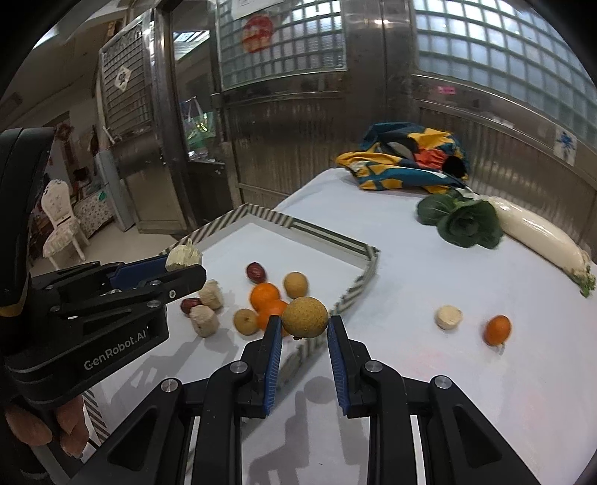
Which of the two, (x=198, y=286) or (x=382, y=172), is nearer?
(x=198, y=286)

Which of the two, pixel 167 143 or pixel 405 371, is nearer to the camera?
pixel 405 371

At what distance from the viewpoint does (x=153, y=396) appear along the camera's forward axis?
57 mm

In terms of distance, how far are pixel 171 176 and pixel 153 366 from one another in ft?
5.87

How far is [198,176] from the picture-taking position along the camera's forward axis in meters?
1.55

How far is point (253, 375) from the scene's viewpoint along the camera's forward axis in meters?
0.08

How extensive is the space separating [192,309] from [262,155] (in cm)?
86.8

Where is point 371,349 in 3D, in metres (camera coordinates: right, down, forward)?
(0.064, 0.077, 0.193)

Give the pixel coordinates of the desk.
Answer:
(410, 373)

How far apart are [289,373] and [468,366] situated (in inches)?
6.71

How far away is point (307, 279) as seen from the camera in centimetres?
23.9

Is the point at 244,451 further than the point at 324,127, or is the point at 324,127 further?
the point at 324,127

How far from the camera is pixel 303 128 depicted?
0.71 m

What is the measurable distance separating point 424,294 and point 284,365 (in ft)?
0.58

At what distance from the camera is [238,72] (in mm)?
695

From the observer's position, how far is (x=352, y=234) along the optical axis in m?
0.33

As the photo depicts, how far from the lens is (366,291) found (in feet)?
0.81

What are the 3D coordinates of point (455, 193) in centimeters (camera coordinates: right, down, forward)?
(28.0, -12.9, 33.4)
